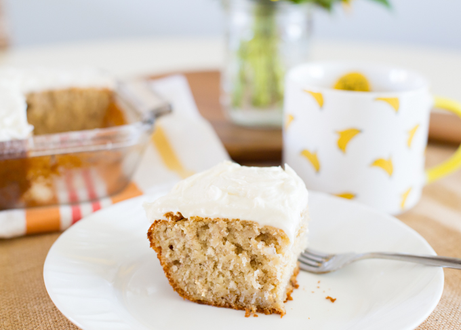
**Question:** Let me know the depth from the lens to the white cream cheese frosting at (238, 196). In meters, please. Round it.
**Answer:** Approx. 0.34 meters

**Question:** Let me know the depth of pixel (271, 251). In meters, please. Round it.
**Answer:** Approx. 0.34 meters

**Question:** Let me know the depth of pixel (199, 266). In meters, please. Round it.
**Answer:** Approx. 0.35 meters

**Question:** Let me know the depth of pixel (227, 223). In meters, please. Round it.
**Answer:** Approx. 0.34 meters

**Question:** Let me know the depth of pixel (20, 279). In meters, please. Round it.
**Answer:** Approx. 0.37 meters

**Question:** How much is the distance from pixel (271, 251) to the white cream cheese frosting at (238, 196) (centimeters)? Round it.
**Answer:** Approx. 3 centimeters

